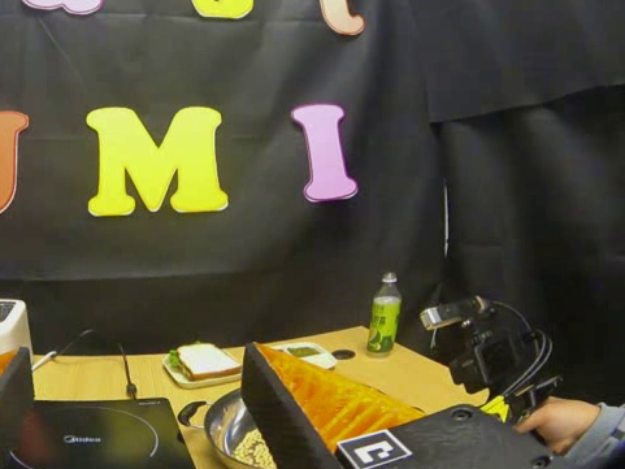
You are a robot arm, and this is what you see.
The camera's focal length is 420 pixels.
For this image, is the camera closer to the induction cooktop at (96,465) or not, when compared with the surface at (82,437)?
Yes
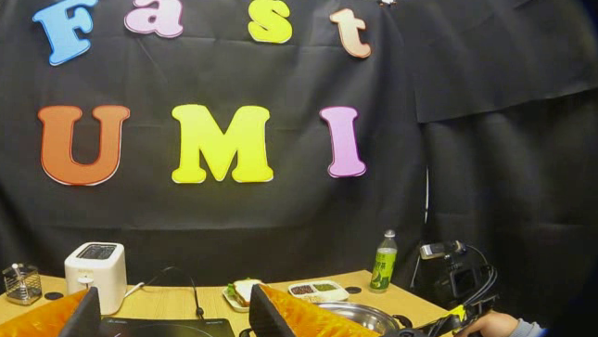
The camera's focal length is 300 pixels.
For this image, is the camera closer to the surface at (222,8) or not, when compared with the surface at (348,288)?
No
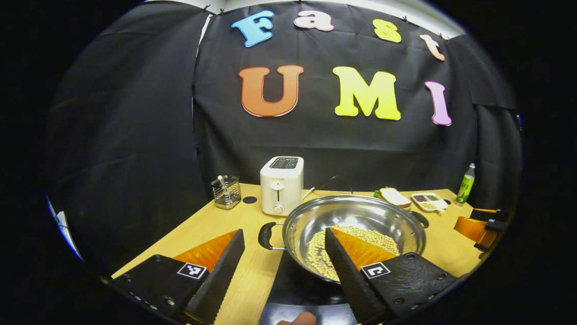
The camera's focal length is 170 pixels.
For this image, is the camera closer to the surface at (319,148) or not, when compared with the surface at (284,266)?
No
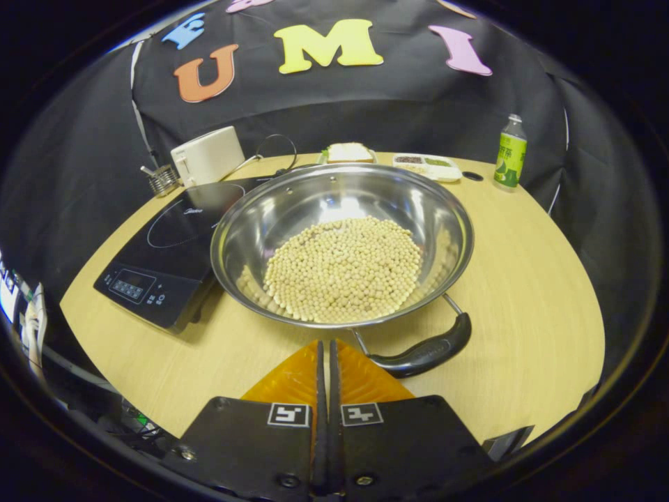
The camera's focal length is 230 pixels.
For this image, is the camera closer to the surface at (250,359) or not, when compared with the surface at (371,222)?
Yes
